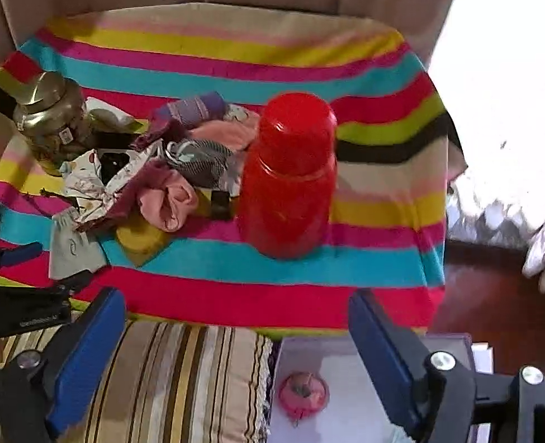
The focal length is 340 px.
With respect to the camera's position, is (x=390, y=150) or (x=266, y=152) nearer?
(x=266, y=152)

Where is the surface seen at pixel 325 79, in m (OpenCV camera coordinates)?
(0.118, -0.301, 0.692)

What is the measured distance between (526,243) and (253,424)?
1352 mm

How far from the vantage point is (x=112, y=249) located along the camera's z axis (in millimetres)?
495

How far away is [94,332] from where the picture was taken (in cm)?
9.2

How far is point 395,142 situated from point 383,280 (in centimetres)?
26.7

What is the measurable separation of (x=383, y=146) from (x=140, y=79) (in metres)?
0.535

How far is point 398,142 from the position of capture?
60.9 centimetres

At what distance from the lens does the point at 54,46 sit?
61.3 centimetres

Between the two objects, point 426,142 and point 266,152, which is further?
point 426,142

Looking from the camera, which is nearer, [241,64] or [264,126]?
[264,126]

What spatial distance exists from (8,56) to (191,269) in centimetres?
66.5

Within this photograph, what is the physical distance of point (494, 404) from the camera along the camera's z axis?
0.218 ft

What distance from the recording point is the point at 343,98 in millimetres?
657

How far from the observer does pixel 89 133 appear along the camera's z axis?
1.837 ft

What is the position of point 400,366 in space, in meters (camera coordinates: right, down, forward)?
(0.036, 0.040, 0.085)

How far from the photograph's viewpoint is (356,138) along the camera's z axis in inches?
24.81
